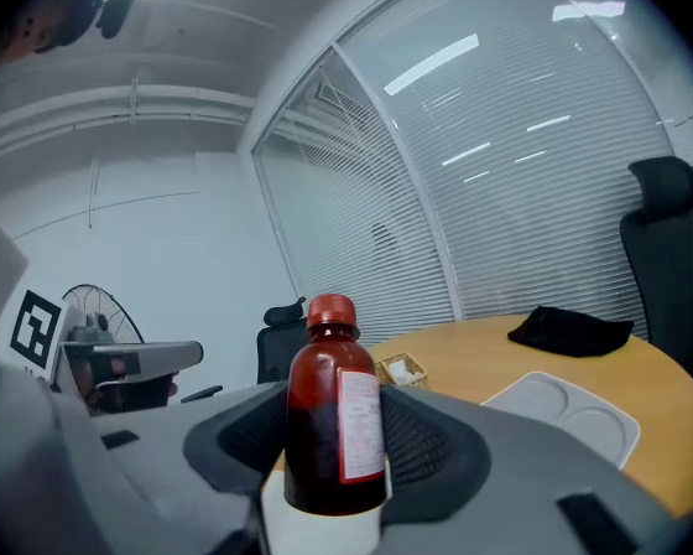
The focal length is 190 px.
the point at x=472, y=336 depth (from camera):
526 mm
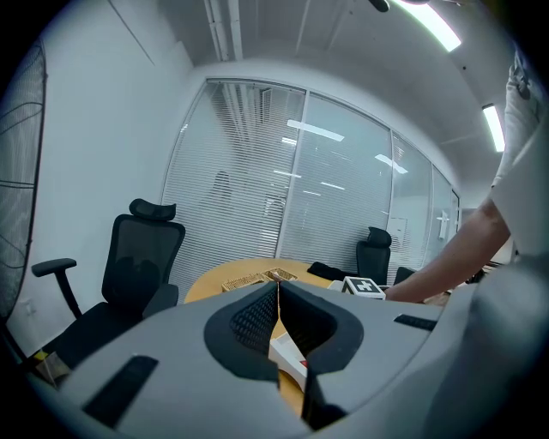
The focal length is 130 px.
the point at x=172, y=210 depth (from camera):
726 mm
